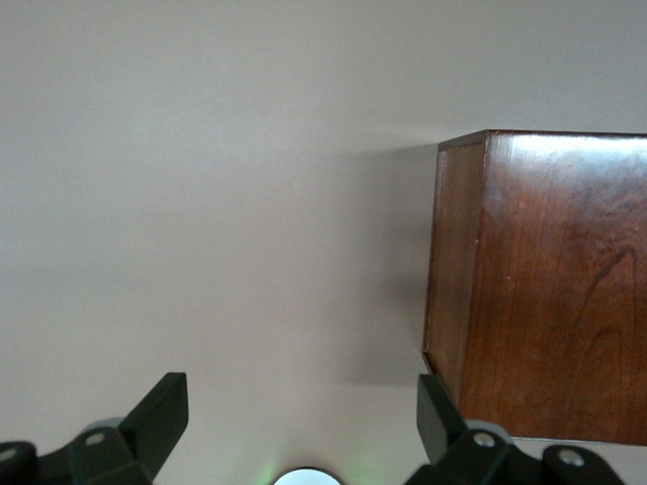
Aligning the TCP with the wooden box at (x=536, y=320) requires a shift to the right.
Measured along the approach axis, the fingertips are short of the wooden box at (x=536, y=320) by 25.5 cm.
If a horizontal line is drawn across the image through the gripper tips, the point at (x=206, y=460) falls below it.
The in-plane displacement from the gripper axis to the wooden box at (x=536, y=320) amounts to 23.7 cm right and 4.0 cm down.
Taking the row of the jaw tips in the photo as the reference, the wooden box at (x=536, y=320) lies above it.
